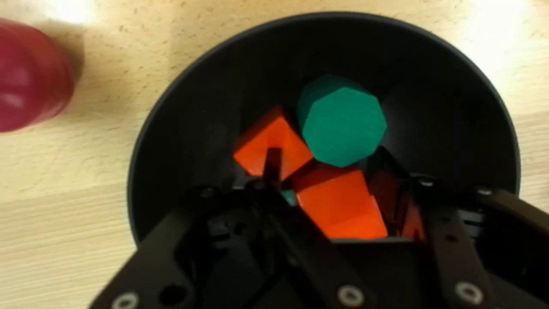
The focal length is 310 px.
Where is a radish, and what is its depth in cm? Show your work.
Pixel: (30, 81)
Opposite edges: (37, 29), (37, 122)
Size in the image = 122 - 29 = 93 px
Real size ≈ 4.4 cm
Distance from the camera = focal length · real size / size in the image = 310 · 4.4 / 93 = 14.7 cm
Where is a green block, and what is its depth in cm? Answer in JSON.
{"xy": [347, 129], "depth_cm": 14.0}
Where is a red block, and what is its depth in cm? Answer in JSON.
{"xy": [343, 210], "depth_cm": 15.8}
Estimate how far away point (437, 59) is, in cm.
11.9
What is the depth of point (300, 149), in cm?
15.2
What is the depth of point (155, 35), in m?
0.170
